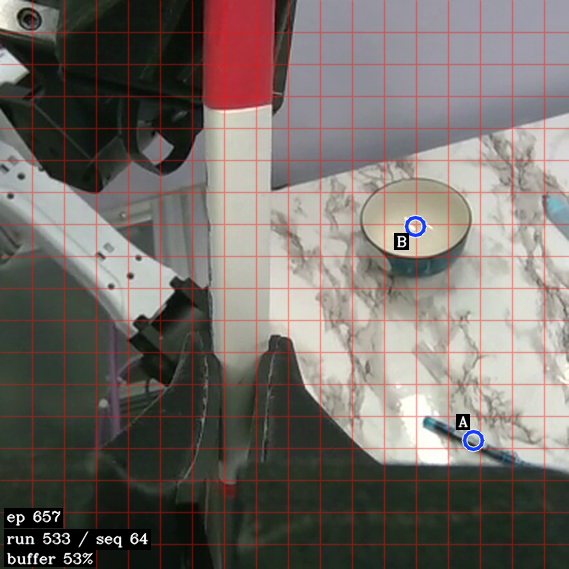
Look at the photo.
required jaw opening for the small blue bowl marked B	112 mm
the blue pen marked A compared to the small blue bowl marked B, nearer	The blue pen
